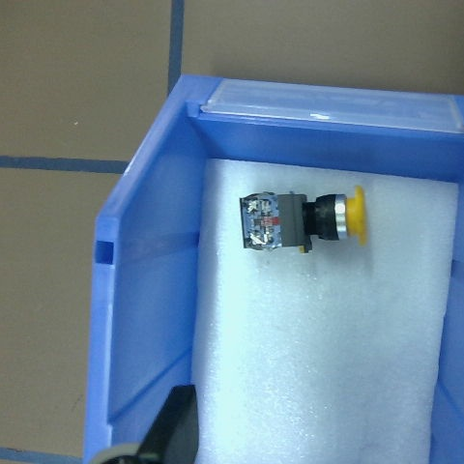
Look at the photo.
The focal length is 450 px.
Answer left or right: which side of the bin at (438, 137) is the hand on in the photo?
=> left
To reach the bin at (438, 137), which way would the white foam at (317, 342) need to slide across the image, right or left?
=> right
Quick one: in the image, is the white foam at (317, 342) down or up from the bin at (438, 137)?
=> down
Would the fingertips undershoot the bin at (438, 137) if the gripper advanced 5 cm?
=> Yes.
